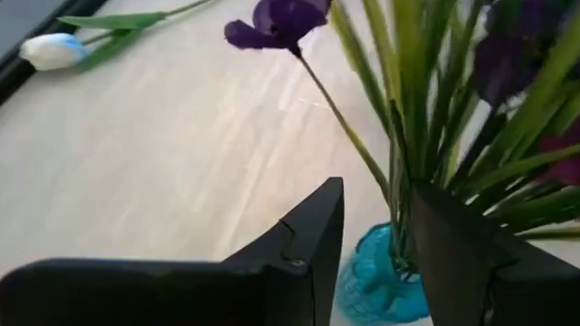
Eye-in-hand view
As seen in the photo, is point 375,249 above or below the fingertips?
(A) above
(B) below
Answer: B
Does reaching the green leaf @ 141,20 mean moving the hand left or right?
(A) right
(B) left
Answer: B
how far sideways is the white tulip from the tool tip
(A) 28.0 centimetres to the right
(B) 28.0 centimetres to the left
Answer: B
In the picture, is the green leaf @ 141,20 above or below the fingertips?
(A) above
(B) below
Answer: A
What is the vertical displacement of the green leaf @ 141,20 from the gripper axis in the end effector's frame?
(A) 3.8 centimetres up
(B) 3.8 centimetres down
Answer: A
